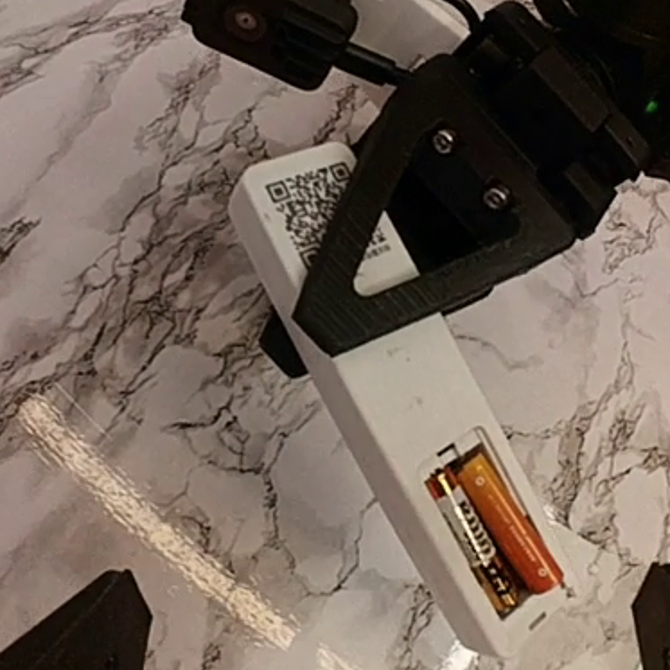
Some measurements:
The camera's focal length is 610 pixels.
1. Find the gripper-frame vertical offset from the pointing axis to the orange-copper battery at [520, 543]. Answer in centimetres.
Down by 3.3 cm.
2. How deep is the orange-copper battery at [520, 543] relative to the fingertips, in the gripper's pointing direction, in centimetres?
4.6 cm.
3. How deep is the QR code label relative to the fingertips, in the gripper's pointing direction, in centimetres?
8.9 cm.
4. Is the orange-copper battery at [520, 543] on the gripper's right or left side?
Right.
